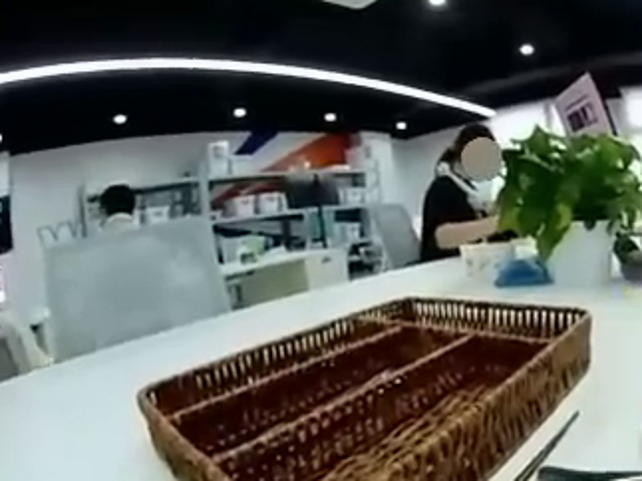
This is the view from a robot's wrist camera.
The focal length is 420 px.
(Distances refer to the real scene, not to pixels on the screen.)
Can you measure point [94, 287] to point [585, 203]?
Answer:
around 104.8 centimetres
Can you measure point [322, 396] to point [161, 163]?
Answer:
around 484.8 centimetres
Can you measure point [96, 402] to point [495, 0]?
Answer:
around 362.1 centimetres
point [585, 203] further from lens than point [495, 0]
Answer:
nope
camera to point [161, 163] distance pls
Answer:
around 467.0 centimetres
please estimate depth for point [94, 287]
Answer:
around 89.0 centimetres
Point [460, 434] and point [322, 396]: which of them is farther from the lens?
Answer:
point [322, 396]
